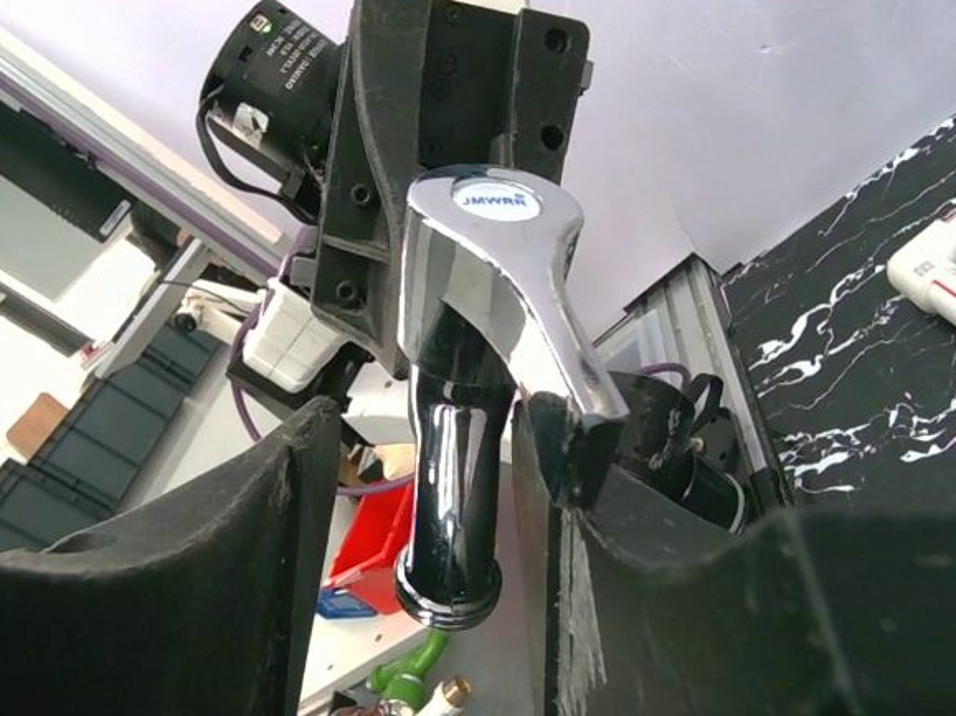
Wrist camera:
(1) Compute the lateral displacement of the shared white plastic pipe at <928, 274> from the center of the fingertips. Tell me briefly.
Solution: 30.4 centimetres right.
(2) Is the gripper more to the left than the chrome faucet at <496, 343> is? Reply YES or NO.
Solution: YES
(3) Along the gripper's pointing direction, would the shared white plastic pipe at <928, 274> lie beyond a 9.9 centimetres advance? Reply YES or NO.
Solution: YES
